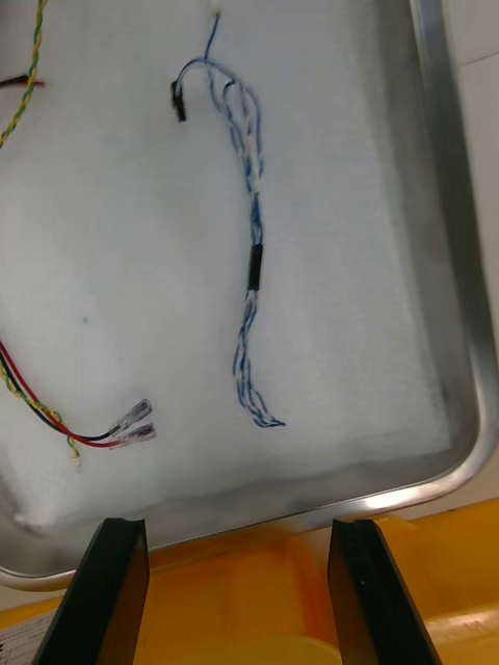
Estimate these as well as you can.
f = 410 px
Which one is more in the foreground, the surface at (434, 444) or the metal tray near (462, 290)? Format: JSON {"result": "metal tray near (462, 290)"}
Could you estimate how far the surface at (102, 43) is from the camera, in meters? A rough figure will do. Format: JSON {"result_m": 0.15}
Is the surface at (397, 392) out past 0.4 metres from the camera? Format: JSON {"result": false}
